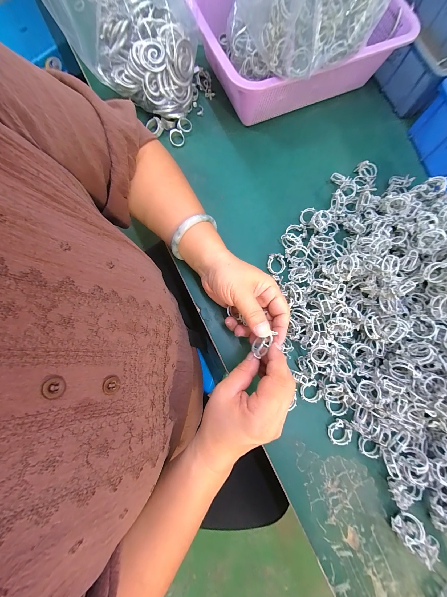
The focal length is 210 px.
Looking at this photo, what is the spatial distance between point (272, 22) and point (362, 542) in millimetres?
611

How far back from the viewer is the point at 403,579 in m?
0.239

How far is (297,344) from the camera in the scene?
0.951 feet

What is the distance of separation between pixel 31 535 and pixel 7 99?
0.251 metres

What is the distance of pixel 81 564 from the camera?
135mm

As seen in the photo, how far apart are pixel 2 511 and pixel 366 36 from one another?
0.581 meters

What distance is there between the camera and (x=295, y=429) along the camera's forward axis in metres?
0.268

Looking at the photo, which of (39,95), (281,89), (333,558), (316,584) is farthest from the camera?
(316,584)

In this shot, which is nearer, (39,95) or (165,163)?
(39,95)

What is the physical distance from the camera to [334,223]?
31.8 centimetres

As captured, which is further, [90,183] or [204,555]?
[204,555]

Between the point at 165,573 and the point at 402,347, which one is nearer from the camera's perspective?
the point at 165,573

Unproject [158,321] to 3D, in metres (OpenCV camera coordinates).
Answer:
(-0.065, 0.023, 0.208)

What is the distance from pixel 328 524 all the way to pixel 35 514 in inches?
12.00

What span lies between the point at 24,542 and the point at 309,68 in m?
0.504

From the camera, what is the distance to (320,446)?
10.42 inches

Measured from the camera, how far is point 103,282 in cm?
16.6

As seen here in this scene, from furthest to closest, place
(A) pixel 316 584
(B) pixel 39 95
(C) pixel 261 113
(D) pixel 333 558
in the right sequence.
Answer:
(A) pixel 316 584 > (C) pixel 261 113 > (D) pixel 333 558 > (B) pixel 39 95

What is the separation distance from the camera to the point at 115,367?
0.546ft

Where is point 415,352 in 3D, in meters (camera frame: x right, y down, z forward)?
(0.232, 0.065, 0.252)

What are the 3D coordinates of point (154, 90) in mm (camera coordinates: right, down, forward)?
(-102, -309, 310)

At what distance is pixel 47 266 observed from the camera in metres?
0.139

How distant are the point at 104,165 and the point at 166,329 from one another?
6.97 inches
